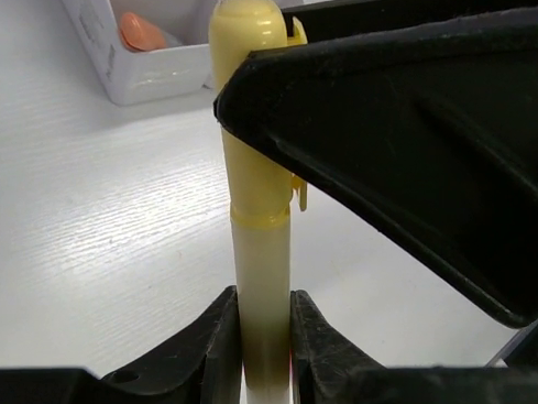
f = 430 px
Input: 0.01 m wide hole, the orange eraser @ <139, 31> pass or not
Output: No.
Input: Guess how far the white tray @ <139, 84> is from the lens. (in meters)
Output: Approximately 0.353 m.
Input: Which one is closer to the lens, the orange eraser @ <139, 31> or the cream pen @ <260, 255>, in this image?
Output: The nearer one is the cream pen.
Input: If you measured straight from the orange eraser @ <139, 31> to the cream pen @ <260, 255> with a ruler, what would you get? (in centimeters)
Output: It's about 27.1 cm.
